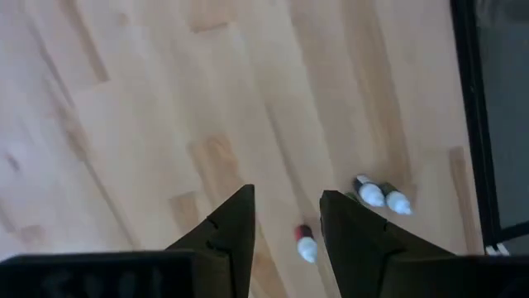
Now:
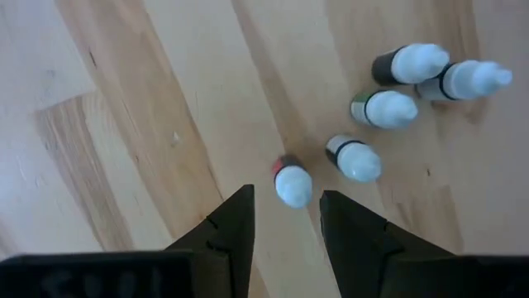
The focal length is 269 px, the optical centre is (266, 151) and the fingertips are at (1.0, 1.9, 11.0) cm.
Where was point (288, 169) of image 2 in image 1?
[305, 239]
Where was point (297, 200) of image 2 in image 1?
[310, 259]
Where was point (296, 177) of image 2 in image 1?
[309, 247]
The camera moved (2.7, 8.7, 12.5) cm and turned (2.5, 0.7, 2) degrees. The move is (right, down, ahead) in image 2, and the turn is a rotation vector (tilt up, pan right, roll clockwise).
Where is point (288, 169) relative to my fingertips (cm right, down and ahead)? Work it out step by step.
Same point in image 1: (305, 239)
Lens distortion: small
With the camera's turn undone = (305, 239) rotated by (-2.5, -0.7, -2) degrees = (306, 251)
Disparity in y = 251 − 169 = 82 px
Pixels from centre = 251 − 151 = 100 px
Depth = (focal length × move down − pixels from centre × move ahead) / disparity = (269 × 8.7 − 100 × 12.5) / 82 = (2340.3 − 1250) / 82 = 1090.3 / 82 = 13.3 cm
Right of the camera = (x − centre x) × depth / focal length = (288 − 266) × 13.3 / 269 = 1.1 cm
Down from the camera = (y − centre y) × depth / focal length = (169 − 151) × 13.3 / 269 = 0.9 cm
From the fingertips = (right, down, depth) − fingertips = (1.1, 0.9, 13.3) − (1.0, 1.9, 11.0) = (0.1, -1.0, 2.3) cm
Would the fingertips close on that exact spot? no
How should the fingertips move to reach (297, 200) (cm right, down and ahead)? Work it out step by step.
Same point in image 1: (310, 259)
Lens distortion: small
With the camera's turn undone = (310, 259) rotated by (-2.5, -0.7, -2) degrees = (311, 271)
Disparity in y = 271 − 200 = 71 px
Pixels from centre = 271 − 151 = 120 px
Depth = (focal length × move down − pixels from centre × move ahead) / disparity = (269 × 8.7 − 120 × 12.5) / 71 = (2340.3 − 1500) / 71 = 840.3 / 71 = 11.8 cm
Right of the camera = (x − centre x) × depth / focal length = (297 − 266) × 11.8 / 269 = 1.4 cm
Down from the camera = (y − centre y) × depth / focal length = (200 − 151) × 11.8 / 269 = 2.1 cm
From the fingertips = (right, down, depth) − fingertips = (1.4, 2.1, 11.8) − (1.0, 1.9, 11.0) = (0.4, 0.2, 0.8) cm
Would the fingertips close on that exact spot? maybe
